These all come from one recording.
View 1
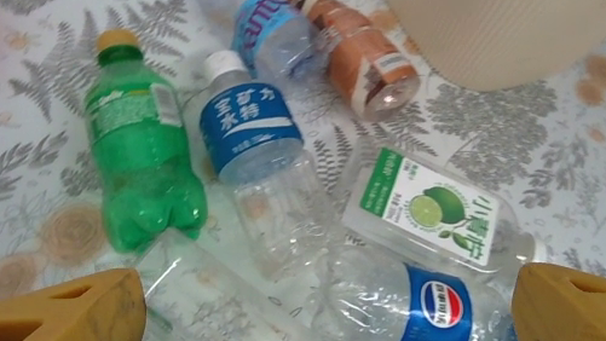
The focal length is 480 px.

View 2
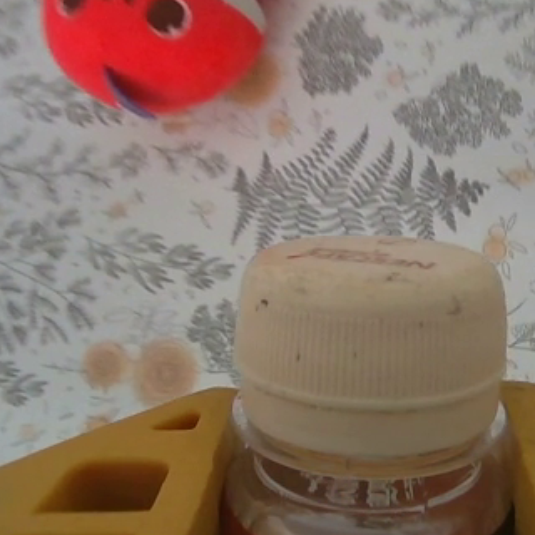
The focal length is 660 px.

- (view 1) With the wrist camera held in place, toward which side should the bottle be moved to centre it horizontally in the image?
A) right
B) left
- A) right
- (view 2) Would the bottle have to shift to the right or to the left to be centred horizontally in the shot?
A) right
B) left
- B) left
